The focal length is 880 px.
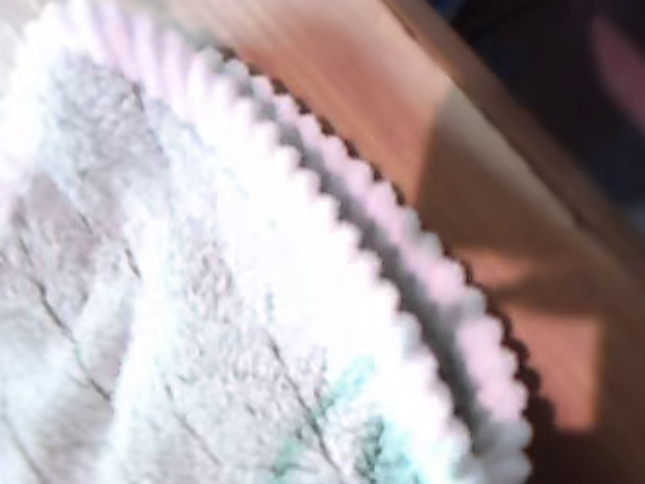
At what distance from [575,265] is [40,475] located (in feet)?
0.41

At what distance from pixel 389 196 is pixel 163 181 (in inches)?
1.83

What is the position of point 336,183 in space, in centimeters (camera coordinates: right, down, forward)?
(0.2, -1.0, 15.0)

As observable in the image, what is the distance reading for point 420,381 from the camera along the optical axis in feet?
0.43

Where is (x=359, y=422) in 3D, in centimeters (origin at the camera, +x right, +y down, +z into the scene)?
(0.6, 2.9, 14.2)

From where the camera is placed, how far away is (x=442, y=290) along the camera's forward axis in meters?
0.14

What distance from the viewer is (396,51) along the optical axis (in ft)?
0.50

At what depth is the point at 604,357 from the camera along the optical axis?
133 mm

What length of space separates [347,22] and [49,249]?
0.255 feet

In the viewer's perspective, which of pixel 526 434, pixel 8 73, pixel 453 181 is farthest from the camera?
pixel 8 73

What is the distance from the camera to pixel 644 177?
128mm

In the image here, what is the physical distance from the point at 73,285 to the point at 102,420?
0.091 ft

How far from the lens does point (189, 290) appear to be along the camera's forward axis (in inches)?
6.54

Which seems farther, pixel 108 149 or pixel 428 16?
pixel 108 149

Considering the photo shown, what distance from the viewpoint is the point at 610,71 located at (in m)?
0.13

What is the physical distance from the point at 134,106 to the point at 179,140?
0.46 inches

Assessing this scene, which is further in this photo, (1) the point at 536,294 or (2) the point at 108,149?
(2) the point at 108,149

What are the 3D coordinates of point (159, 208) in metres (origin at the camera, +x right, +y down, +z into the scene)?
(-0.029, -0.006, 0.171)

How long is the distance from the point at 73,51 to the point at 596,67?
97 mm

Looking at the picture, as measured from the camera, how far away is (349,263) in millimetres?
144

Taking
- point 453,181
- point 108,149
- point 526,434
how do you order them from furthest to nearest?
point 108,149
point 453,181
point 526,434

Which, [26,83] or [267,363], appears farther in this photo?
[26,83]

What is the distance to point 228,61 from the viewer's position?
16.4 cm
